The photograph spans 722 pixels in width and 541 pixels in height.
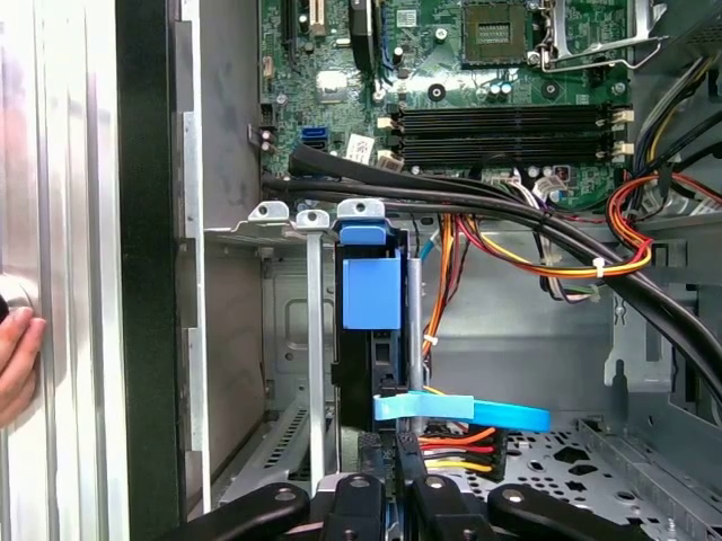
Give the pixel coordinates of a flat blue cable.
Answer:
(457, 409)

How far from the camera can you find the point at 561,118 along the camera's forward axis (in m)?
0.290

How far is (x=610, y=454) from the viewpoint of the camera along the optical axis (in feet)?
0.836

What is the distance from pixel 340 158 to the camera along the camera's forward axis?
237 mm

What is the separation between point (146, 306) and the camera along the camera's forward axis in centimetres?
15.3

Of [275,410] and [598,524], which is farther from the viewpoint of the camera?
[275,410]

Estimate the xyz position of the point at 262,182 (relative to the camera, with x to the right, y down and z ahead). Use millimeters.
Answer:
(-65, -61, 293)

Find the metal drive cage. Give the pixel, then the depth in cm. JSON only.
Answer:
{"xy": [283, 215], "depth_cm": 16.5}

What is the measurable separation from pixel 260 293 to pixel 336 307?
0.160 metres

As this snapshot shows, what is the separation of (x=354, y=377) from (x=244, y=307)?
133 millimetres

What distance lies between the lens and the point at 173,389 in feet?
0.501

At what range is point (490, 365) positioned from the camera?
31.8cm

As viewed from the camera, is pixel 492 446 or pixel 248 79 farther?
pixel 248 79

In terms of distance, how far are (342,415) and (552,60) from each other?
26.3 centimetres

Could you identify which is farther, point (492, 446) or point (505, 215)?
point (505, 215)

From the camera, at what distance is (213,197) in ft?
0.741

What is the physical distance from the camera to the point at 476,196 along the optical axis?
0.236 meters

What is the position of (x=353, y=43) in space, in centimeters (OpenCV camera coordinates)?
(-0.4, -13.0, 24.7)

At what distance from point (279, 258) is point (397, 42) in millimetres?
170

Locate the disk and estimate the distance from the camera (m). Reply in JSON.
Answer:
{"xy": [369, 295], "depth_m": 0.165}
